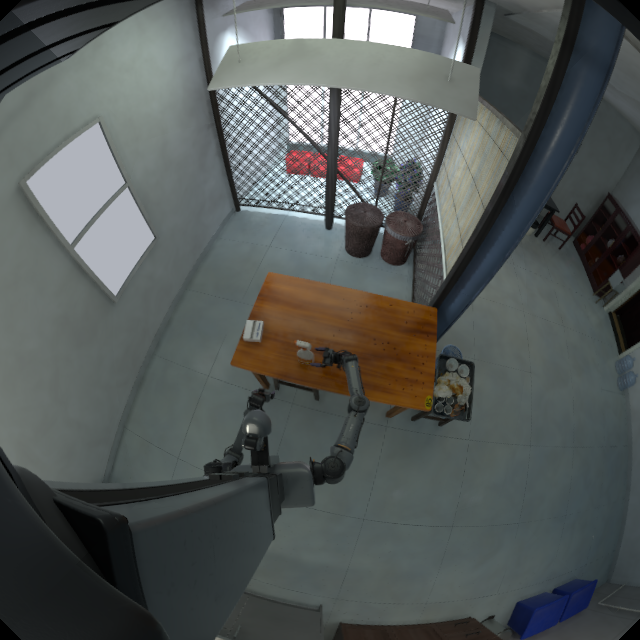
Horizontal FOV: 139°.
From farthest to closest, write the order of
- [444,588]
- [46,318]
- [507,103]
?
1. [507,103]
2. [444,588]
3. [46,318]

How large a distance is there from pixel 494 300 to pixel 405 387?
2217mm

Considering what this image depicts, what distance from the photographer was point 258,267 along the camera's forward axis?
302.8 centimetres

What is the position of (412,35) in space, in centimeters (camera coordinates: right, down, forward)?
(138.0, -424.5, 208.7)

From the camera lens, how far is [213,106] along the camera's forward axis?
210.9cm

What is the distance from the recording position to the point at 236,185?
320.3 cm

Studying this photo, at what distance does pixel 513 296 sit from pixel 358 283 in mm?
2206

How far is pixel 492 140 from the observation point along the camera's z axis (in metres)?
1.098

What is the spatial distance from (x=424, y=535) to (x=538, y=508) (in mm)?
1444

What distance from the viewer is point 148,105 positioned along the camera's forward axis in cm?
137.0

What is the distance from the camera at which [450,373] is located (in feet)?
6.248

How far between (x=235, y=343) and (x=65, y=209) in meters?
1.979

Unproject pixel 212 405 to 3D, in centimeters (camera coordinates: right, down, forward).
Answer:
(-100.5, 79.9, 224.1)

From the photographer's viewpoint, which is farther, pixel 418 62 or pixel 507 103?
pixel 507 103

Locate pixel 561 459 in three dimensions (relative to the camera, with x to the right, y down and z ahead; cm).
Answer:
(283.2, 163.6, 184.7)

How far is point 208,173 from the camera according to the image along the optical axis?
8.658ft

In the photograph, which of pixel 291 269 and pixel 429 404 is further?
pixel 291 269

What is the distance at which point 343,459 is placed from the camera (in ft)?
3.127

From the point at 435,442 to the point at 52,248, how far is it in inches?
135.24

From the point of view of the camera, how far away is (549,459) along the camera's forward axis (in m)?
1.875

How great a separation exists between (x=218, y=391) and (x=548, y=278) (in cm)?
494.9

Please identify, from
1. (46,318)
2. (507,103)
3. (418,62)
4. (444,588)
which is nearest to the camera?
(418,62)

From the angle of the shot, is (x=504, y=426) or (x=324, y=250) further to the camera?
(x=324, y=250)
